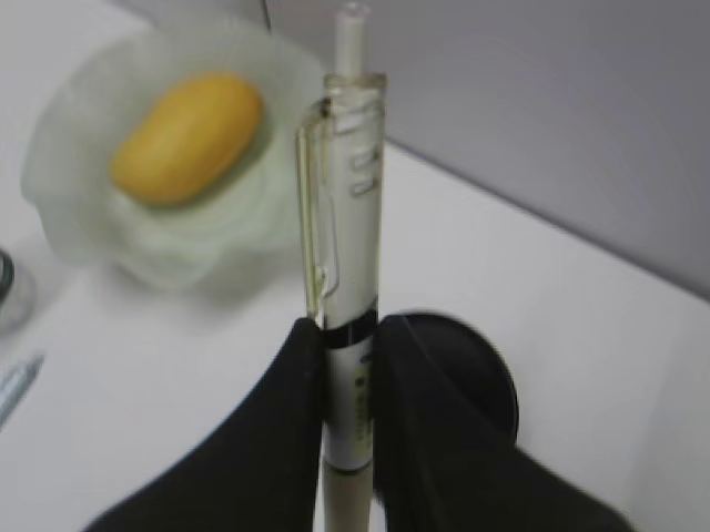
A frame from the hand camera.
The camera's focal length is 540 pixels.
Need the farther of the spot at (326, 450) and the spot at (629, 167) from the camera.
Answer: the spot at (629, 167)
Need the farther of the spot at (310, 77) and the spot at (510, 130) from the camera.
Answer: the spot at (310, 77)
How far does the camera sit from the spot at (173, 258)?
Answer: approximately 38.3 centimeters
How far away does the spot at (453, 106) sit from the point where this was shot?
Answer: approximately 36.7 centimeters
